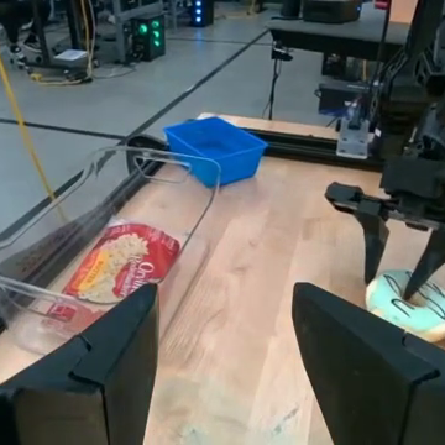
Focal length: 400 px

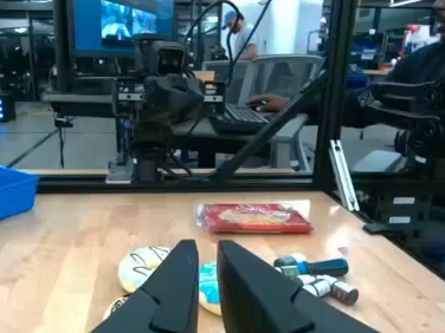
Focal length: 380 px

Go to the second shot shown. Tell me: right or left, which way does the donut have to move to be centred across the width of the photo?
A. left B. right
B.
